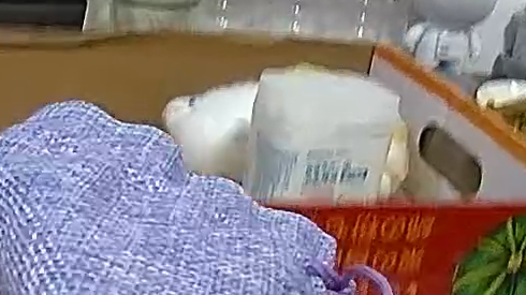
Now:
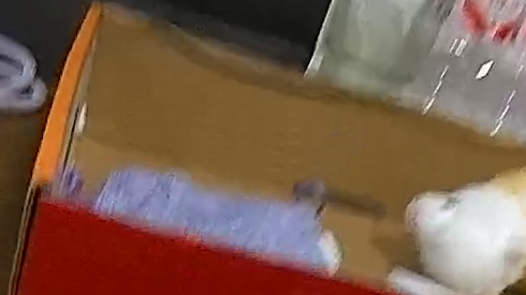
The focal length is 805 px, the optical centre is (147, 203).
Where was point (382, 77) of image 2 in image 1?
[169, 9]
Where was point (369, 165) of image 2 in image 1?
[146, 95]
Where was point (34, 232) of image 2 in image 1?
out of view
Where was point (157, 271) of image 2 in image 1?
out of view
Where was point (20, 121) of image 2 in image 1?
out of view
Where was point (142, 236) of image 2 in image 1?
out of view
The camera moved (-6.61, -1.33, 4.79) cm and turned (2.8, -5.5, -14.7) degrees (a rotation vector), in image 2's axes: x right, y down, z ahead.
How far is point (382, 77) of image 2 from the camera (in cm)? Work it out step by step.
In image 1: (169, 9)
Lens distortion: too large to triangulate
Depth by eye ≈ 59.9 cm
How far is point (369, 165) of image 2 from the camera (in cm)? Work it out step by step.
In image 1: (146, 95)
Lens distortion: too large to triangulate
Depth by eye ≈ 44.6 cm
